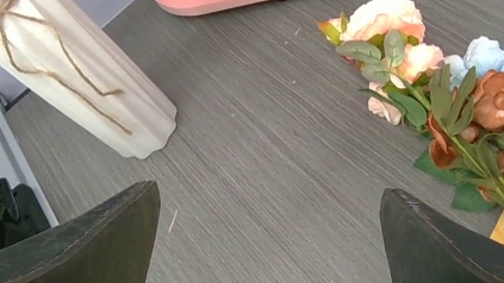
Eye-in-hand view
> Tell me whether the vase at (20,19) is left or right of the end effector.
Left
> Under 100 mm from my fingertips to the orange rose at (503,102)?
No
> From where this photo was taken, how far away is the vase at (20,19)?
338 mm
